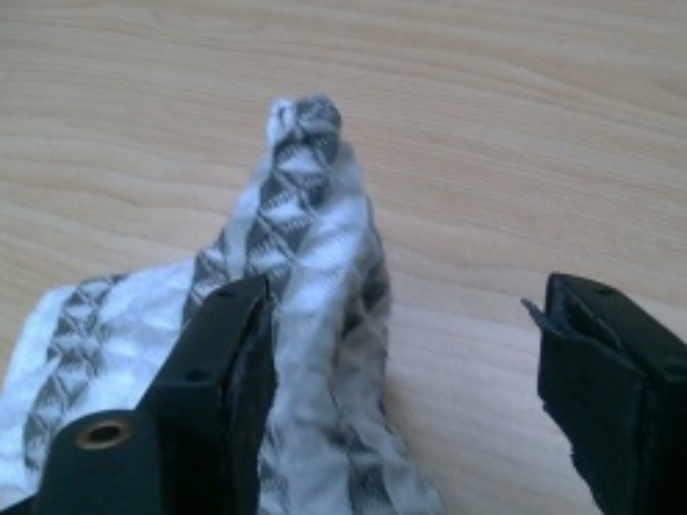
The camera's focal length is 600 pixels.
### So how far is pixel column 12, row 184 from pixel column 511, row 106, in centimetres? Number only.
21.7

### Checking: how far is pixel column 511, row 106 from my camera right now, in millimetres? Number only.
246

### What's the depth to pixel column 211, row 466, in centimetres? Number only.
7.0

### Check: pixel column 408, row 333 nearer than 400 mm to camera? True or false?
True

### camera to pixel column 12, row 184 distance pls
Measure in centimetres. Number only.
26.8

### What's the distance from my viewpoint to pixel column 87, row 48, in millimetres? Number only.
333

